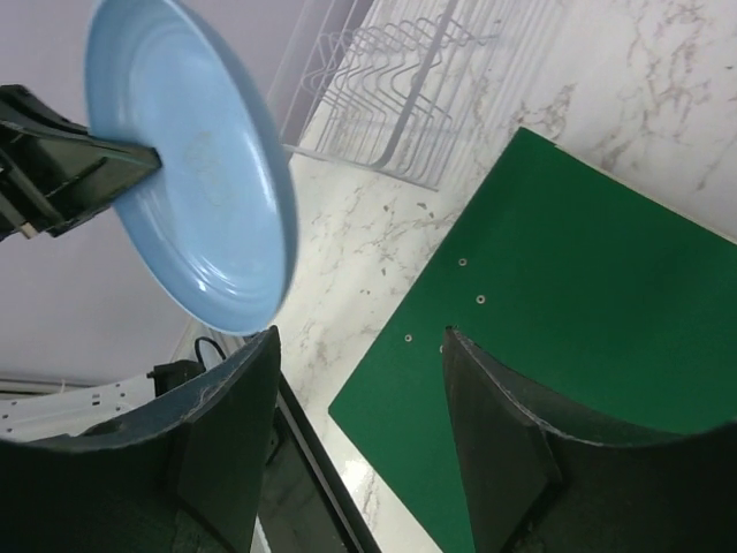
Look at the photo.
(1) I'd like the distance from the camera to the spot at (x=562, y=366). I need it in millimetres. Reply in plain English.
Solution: From the viewpoint of this photo, the spot at (x=562, y=366) is 327 millimetres away.
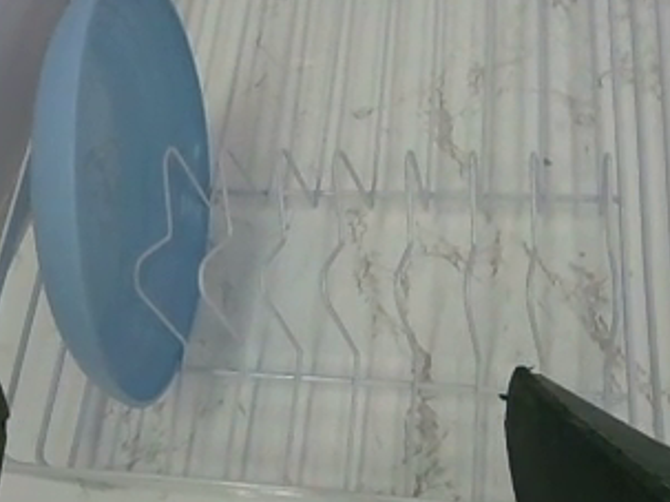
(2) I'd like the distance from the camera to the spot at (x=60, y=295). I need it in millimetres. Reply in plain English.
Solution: From the viewpoint of this photo, the spot at (x=60, y=295) is 319 millimetres away.
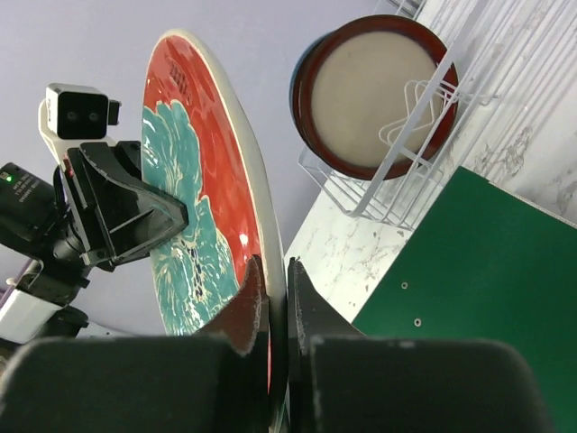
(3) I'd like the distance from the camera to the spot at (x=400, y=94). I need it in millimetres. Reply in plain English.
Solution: From the viewpoint of this photo, the spot at (x=400, y=94) is 459 millimetres away.
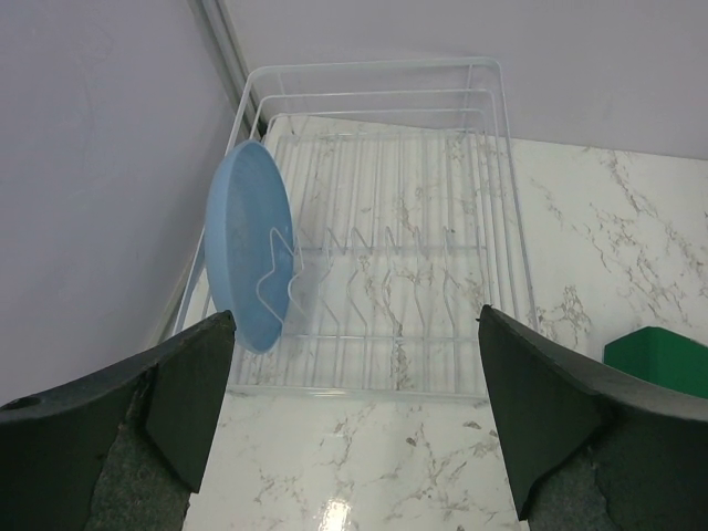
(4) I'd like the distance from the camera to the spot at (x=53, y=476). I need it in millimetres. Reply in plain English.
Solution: From the viewpoint of this photo, the spot at (x=53, y=476) is 62 millimetres away.
